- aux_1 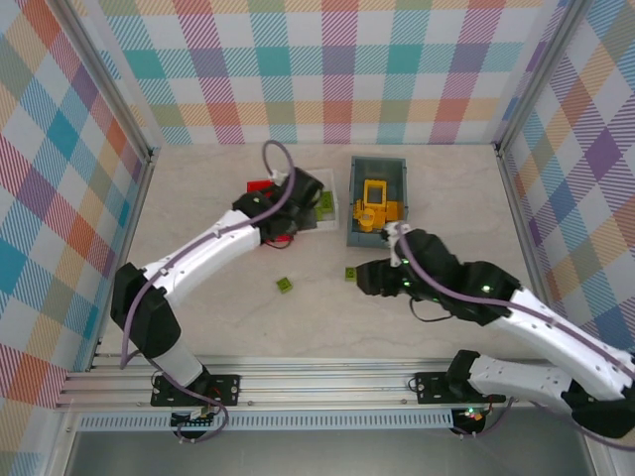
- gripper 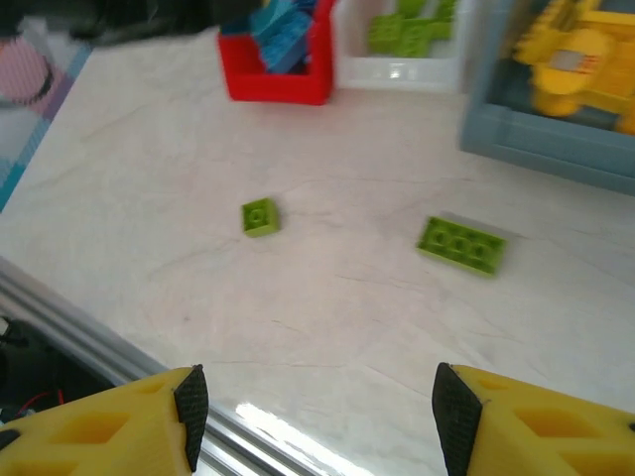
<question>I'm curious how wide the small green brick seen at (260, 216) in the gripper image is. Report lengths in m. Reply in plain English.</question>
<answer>0.039 m wide.</answer>
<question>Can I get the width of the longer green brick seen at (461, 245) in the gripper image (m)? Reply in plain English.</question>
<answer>About 0.032 m across.</answer>
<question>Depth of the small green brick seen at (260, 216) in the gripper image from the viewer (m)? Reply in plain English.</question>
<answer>0.399 m, roughly.</answer>
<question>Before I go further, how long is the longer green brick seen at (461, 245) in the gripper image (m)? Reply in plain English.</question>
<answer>Around 0.065 m long.</answer>
